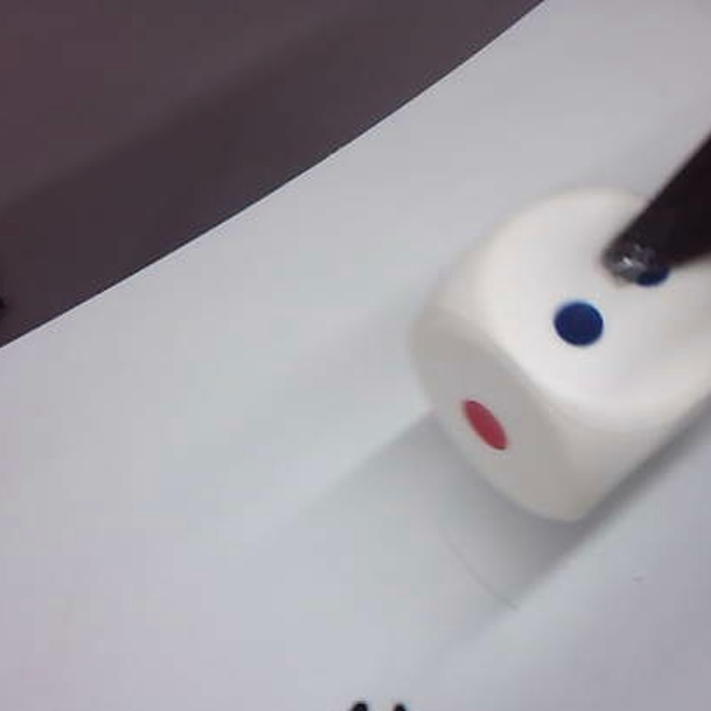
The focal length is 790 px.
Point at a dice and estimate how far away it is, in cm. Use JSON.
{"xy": [560, 372], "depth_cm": 22.2}
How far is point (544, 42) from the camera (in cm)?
46.5
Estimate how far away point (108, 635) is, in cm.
30.5
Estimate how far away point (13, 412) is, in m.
0.345
